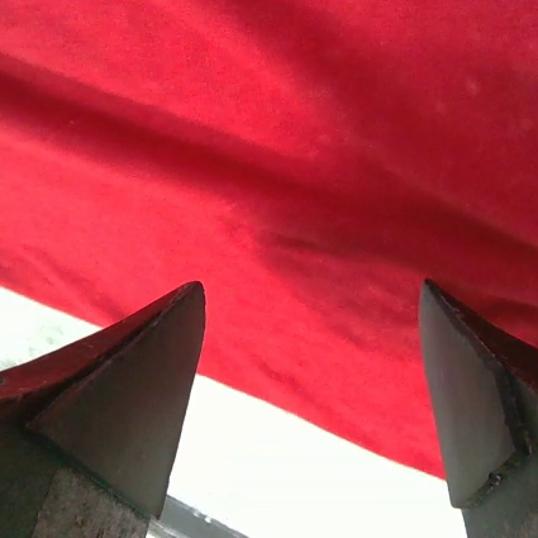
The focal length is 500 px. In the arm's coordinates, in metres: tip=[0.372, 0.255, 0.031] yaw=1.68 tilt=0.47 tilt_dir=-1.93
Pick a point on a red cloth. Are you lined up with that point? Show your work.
Red cloth: at (308, 123)
Spot straight below the gripper: (328, 266)
Gap right in the picture ~ -0.005 m
Gap up in the picture ~ 0.049 m
Picture right, in the arm's axes = (cos(yaw), sin(yaw)) = (cos(1.68), sin(1.68)) = (-0.109, 0.994)
Picture up, in the arm's axes = (-sin(yaw), cos(yaw)) = (-0.994, -0.109)
Move = gap right * picture right + gap up * picture up = -0.005 * (-0.109, 0.994) + 0.049 * (-0.994, -0.109) = (-0.048, -0.010) m
Goal = tip + move = (0.372, 0.255) + (-0.048, -0.010) = (0.324, 0.245) m
Distance to move = sqrt((-0.048)**2 + (-0.010)**2) = 0.049 m
Lined up (within 0.02 m)? 0.049 >= 0.02, so no
